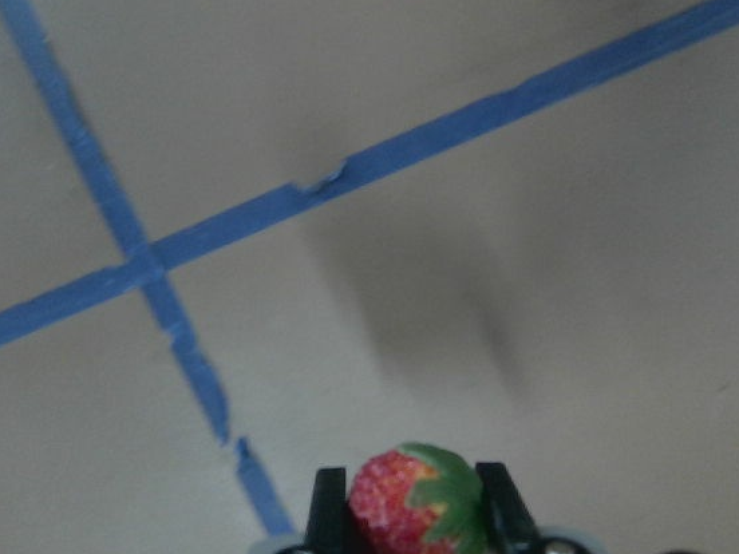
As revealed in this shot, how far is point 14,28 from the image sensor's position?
182 mm

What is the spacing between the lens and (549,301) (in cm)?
19.3

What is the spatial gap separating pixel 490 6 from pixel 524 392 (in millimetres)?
117

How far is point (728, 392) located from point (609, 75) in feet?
0.348

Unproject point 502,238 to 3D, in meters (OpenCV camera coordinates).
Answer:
(0.041, -0.012, 0.190)

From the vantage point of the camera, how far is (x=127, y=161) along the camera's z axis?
18.8cm

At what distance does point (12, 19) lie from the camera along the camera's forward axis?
0.182 m

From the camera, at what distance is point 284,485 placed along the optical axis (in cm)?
20.5

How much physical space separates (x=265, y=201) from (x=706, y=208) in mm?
133

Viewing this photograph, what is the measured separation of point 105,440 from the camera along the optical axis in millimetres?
203

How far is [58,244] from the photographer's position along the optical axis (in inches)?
7.58

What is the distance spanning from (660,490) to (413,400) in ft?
0.285

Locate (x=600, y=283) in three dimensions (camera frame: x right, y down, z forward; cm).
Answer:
(7.1, 0.2, 19.2)

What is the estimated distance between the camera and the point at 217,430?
0.662ft

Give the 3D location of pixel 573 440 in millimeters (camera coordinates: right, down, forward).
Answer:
(66, 53, 201)

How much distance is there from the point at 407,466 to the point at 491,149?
0.098m

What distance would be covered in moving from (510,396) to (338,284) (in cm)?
6.6

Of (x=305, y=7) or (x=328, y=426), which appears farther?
(x=328, y=426)

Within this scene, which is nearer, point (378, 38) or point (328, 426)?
point (378, 38)

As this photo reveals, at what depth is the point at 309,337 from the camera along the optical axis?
0.644 ft
